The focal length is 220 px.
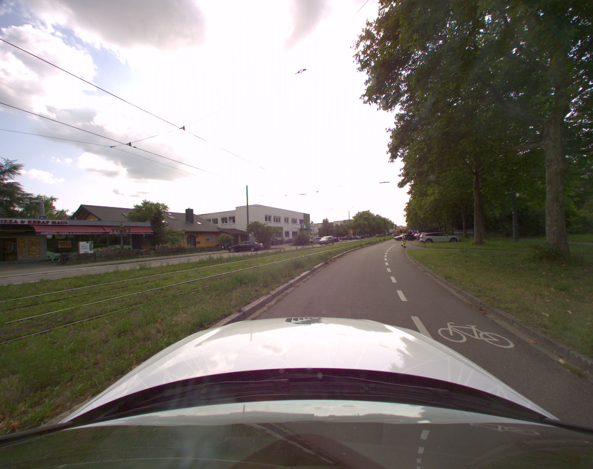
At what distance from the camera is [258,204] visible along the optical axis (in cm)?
5063

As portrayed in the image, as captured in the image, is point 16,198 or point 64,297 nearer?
point 64,297

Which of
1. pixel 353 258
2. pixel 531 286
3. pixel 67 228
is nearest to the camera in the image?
pixel 531 286

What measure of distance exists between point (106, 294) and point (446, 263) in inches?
485

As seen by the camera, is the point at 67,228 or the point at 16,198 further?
the point at 16,198

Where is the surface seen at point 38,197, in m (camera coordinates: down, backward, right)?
(-7.06, -44.02, -52.01)

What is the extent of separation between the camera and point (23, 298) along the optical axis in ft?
21.9

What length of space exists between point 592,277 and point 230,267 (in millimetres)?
12920

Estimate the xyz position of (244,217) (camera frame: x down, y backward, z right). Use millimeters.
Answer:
(-3639, -51928, -13230)

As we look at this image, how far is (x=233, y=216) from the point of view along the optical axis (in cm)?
5336

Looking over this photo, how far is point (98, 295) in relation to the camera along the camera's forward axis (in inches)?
261

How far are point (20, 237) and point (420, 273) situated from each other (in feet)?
110

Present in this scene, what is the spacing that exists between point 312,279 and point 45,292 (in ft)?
29.2

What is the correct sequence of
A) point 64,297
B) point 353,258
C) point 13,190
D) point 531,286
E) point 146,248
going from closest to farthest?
point 531,286 → point 64,297 → point 353,258 → point 146,248 → point 13,190

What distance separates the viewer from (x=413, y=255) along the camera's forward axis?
1332 cm

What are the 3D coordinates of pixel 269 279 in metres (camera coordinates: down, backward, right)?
(1.36, -6.66, -0.94)

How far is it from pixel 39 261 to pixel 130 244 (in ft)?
24.8

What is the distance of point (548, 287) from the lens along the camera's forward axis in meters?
5.14

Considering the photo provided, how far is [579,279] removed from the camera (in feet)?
18.5

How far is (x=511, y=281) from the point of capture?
19.6 feet

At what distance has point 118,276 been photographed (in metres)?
9.79

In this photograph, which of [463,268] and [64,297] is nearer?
[64,297]

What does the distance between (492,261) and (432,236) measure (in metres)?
21.5
